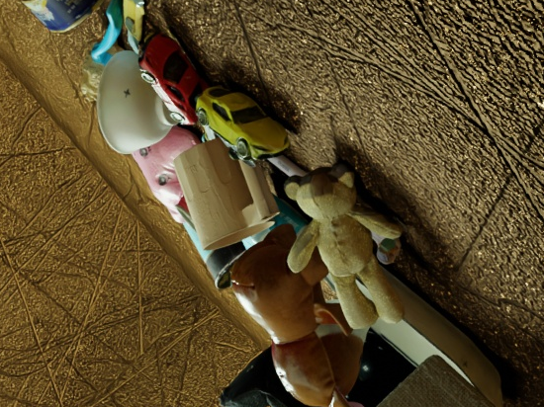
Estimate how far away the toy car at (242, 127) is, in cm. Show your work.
Edge pixels: (203, 90), (276, 155)
Physical size ≈ 8.9 cm
Size in pixels = √((276 − 203)² + (155 − 90)²) = 98 px
Focal length ≈ 910 px
Depth = focal length × physical size / size in pixels = 910 × 8.9 / 98 = 82.6 cm
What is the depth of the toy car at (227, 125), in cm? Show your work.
Edge pixels: (200, 93), (270, 156)
Physical size ≈ 9.3 cm
Size in pixels = √((270 − 200)² + (156 − 93)²) = 94 px
Depth = focal length × physical size / size in pixels = 910 × 9.3 / 94 = 90.0 cm
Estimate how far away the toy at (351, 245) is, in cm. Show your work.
Edge pixels: (348, 166), (349, 325)
Physical size ≈ 13.6 cm
Size in pixels = √((349 − 348)² + (325 − 166)²) = 159 px
Depth = focal length × physical size / size in pixels = 910 × 13.6 / 159 = 77.8 cm
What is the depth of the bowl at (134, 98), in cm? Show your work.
Edge pixels: (112, 56), (161, 140)
Physical size ≈ 11.0 cm
Size in pixels = √((161 − 112)² + (140 − 56)²) = 97 px
Depth = focal length × physical size / size in pixels = 910 × 11.0 / 97 = 103.2 cm
